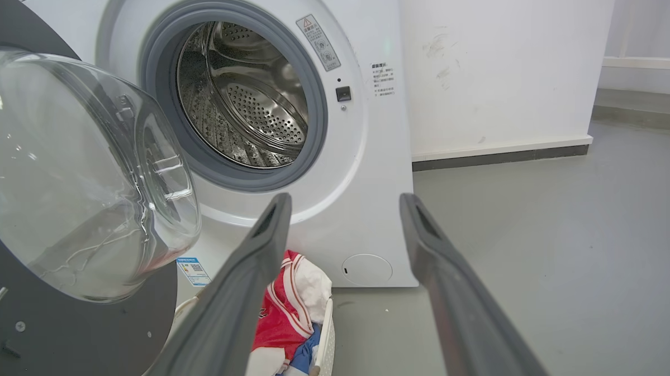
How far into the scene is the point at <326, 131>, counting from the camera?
0.482 meters
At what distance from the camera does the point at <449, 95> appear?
0.952 meters
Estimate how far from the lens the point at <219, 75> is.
0.834 meters
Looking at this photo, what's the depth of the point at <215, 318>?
0.063 meters
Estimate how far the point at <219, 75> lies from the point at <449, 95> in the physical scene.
0.757 meters
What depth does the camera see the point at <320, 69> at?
0.425 meters
